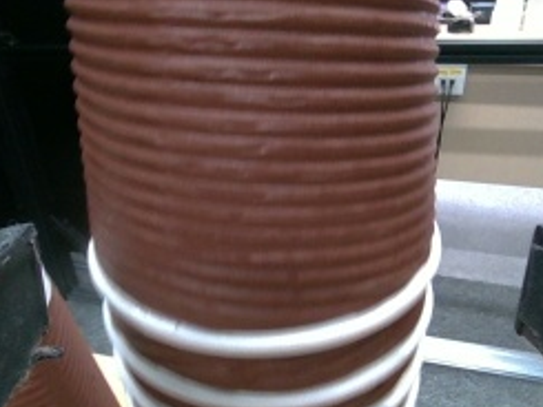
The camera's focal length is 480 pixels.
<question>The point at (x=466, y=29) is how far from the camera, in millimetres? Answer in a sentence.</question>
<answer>The camera is separated from the point at (x=466, y=29) by 1323 millimetres.</answer>
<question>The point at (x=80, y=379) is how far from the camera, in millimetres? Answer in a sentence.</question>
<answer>The camera is separated from the point at (x=80, y=379) by 180 millimetres.</answer>
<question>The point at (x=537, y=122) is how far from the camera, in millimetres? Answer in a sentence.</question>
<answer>The camera is separated from the point at (x=537, y=122) by 1354 millimetres.</answer>
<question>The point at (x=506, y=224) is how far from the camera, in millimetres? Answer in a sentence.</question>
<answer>The camera is separated from the point at (x=506, y=224) by 1639 millimetres.</answer>
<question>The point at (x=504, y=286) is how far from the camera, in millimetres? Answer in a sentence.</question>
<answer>The camera is separated from the point at (x=504, y=286) by 1583 millimetres.</answer>
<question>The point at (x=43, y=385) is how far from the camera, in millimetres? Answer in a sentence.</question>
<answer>The camera is separated from the point at (x=43, y=385) by 160 millimetres.</answer>
